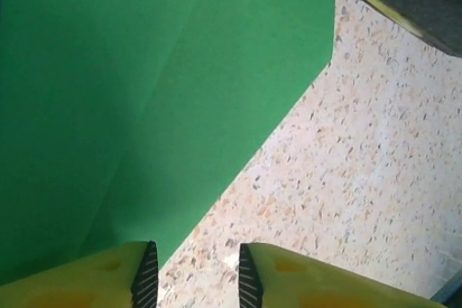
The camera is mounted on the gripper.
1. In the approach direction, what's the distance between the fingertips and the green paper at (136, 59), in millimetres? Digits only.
24
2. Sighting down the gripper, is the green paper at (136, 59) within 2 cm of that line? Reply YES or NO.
NO
